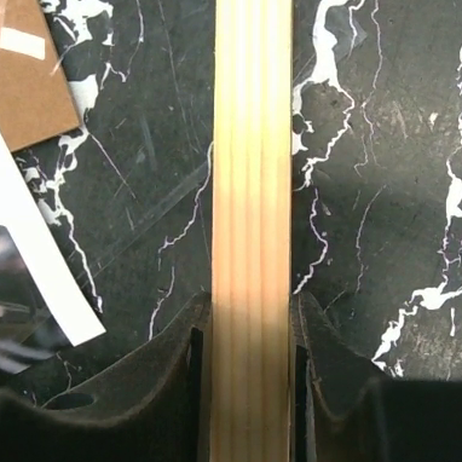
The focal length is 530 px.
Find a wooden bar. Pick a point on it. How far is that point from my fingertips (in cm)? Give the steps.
Where the fingertips would meet: at (252, 304), depth ~ 14.9 cm
Wooden bar: at (248, 413), depth ~ 13.3 cm
Ahead = object depth - fingertip depth = 13.3 - 14.9 = -1.6 cm
Right of the fingertips ~ 0.0 cm
Down from the fingertips ~ 2.6 cm
Straight-line distance = sqrt(ahead**2 + right**2 + down**2) = sqrt((-1.6)**2 + 0.0**2 + 2.6**2) = 3.1 cm
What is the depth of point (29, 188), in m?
0.22
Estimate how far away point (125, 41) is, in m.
0.20
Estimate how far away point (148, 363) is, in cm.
9.2
